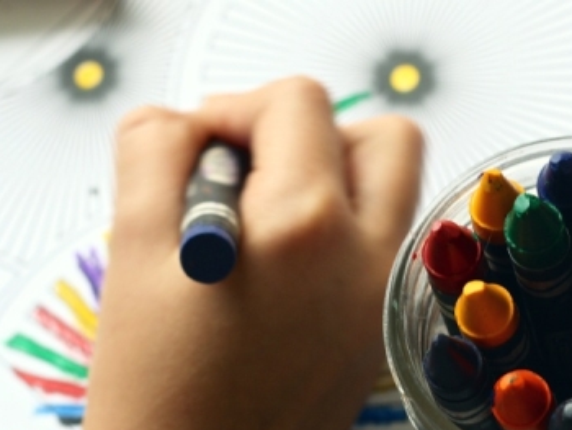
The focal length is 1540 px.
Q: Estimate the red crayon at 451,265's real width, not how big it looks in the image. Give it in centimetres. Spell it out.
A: one centimetre
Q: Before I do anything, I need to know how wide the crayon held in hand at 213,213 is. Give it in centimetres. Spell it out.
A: one centimetre
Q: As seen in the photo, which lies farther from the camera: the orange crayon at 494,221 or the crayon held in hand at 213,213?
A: the crayon held in hand
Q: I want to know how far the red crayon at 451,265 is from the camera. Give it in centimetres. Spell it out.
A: twenty-five centimetres
